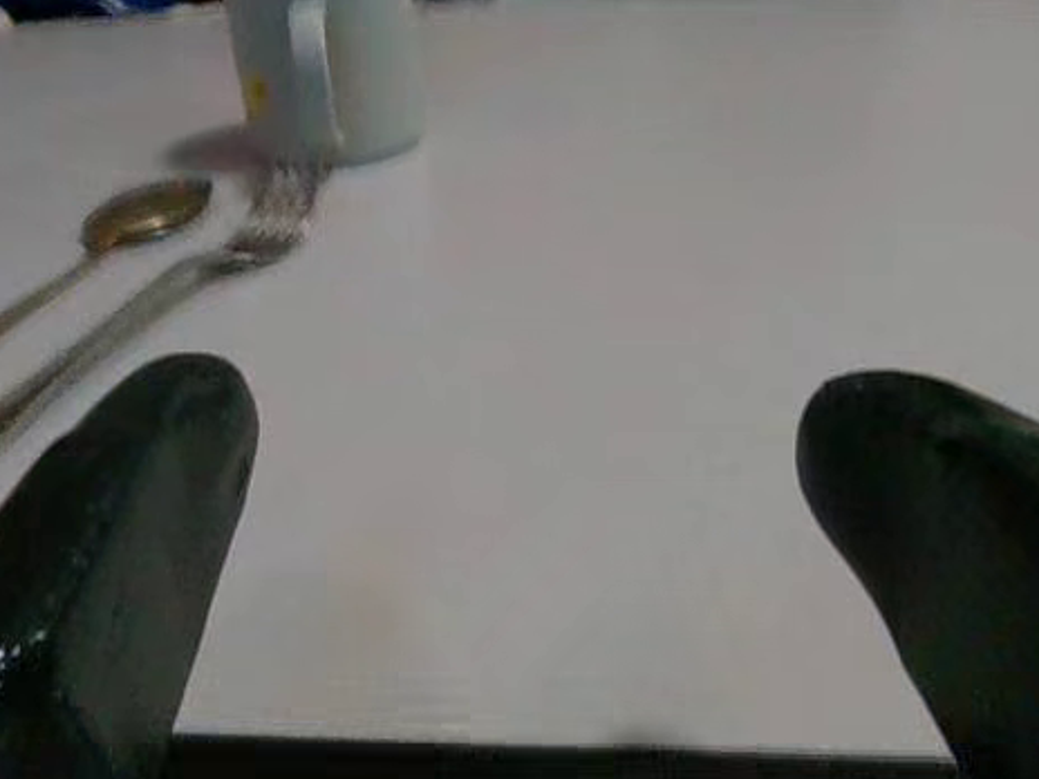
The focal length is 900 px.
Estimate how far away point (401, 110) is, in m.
0.376
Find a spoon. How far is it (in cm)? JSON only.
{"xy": [148, 213], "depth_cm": 31.8}
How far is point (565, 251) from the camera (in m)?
0.286
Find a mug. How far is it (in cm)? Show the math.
Location: (323, 12)
Edge pixels: (235, 61), (418, 44)
Size in pixels = √((418 − 235)² + (61 − 44)²) = 184 px
True size ≈ 7.4 cm
Distance = focal length × true size / size in pixels = 900 × 7.4 / 184 = 36.2 cm
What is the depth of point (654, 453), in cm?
19.2
